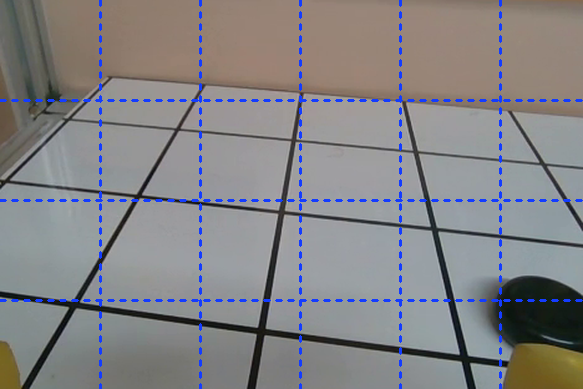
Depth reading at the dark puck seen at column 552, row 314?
9.5in.

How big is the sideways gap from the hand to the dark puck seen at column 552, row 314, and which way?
Right 5.7in.

